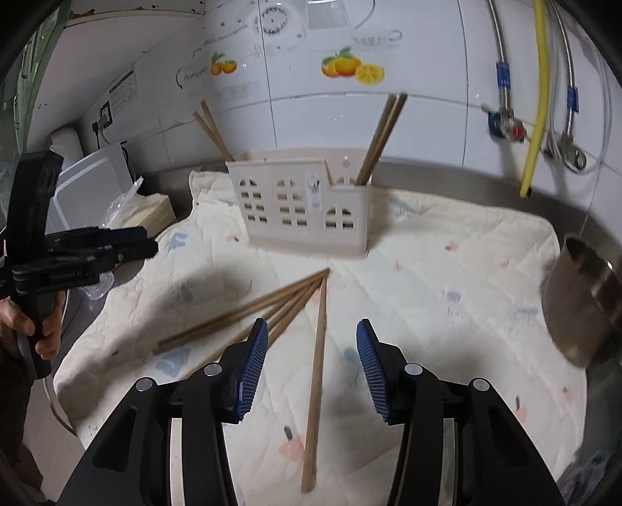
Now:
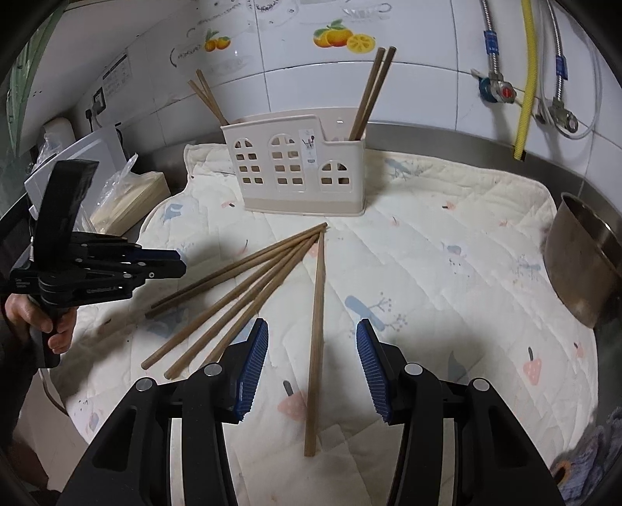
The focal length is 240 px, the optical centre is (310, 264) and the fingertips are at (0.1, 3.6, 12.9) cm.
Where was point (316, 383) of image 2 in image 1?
[314, 427]
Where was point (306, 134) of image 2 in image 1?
[311, 178]
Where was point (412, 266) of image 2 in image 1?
[411, 317]
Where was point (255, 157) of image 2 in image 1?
[260, 196]
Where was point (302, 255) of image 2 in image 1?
[305, 301]
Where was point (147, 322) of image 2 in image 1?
[154, 358]
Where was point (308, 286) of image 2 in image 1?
[309, 336]
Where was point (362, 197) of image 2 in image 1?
[365, 240]
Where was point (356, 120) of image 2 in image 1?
[363, 165]
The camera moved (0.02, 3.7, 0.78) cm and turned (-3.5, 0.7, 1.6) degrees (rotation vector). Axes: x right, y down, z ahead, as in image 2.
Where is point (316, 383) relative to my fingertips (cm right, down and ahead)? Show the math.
Match in image 1: (314, 427)
Lens distortion: too large to triangulate
Depth by eye ≈ 16.5 cm
Right of the camera ≈ 0.5 cm
Down from the camera ≈ 8.9 cm
From the fingertips = (right, down, depth) − fingertips = (0.5, 8.9, 16.5) − (0.1, 3.6, 12.9) = (0.4, 5.3, 3.6) cm
If I closed now, would that point be between the fingertips? no
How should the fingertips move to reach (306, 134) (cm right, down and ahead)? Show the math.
Match in image 1: (311, 178)
Lens distortion: too large to triangulate
Depth by eye ≈ 25.5 cm
Right of the camera ≈ -0.5 cm
Down from the camera ≈ -15.5 cm
From the fingertips = (right, down, depth) − fingertips = (-0.5, -15.5, 25.5) − (0.1, 3.6, 12.9) = (-0.6, -19.1, 12.6) cm
If I closed now, would that point be between the fingertips? no
